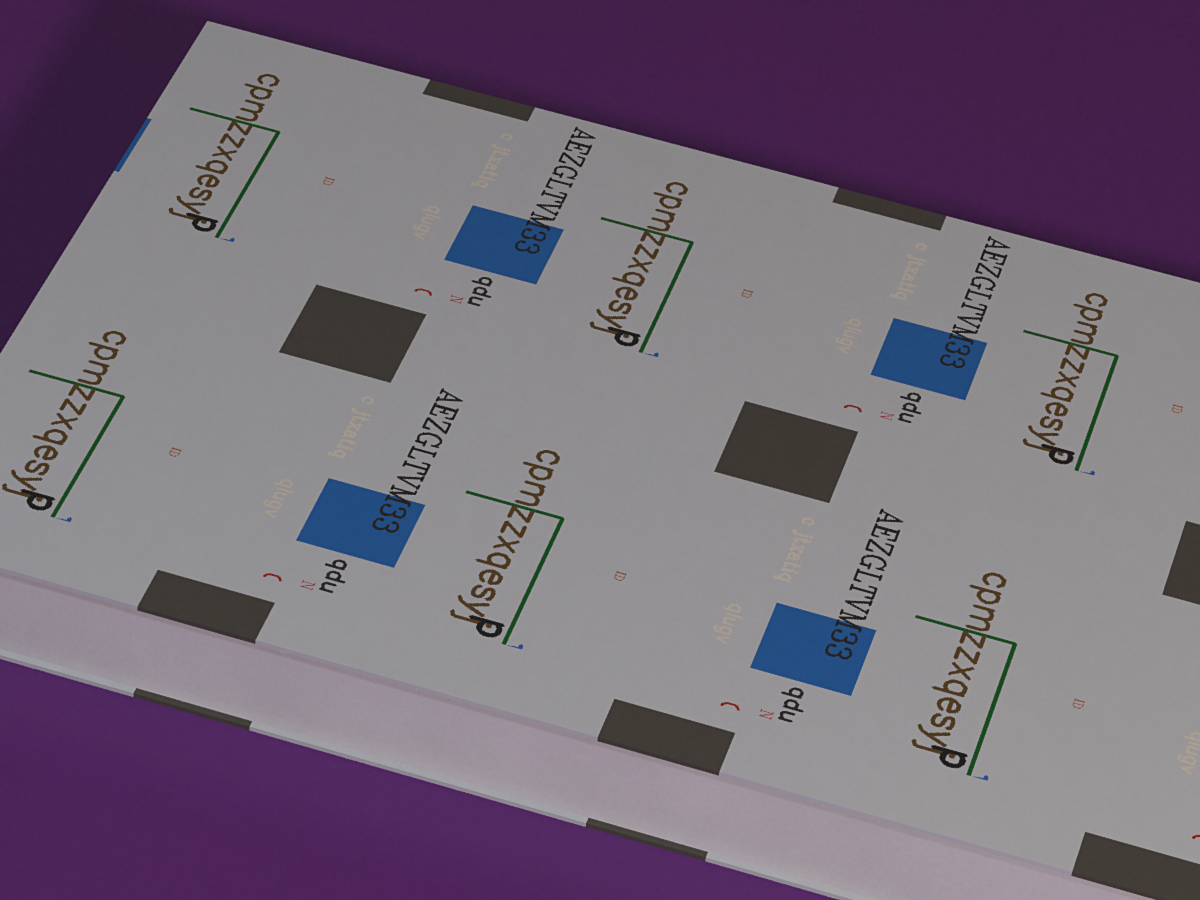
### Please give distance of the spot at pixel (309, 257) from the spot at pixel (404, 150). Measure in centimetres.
4.0

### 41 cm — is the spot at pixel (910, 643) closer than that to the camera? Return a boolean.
false

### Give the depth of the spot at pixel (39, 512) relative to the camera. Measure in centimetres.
92.4

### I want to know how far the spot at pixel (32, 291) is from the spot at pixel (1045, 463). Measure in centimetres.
20.7

